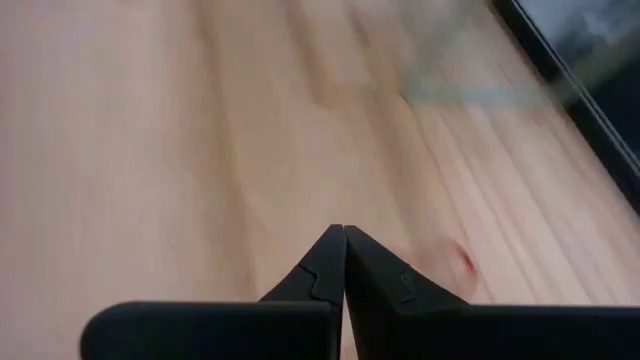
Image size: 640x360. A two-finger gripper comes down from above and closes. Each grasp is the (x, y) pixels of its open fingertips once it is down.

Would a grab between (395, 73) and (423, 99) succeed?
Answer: Yes

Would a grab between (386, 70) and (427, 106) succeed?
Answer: Yes

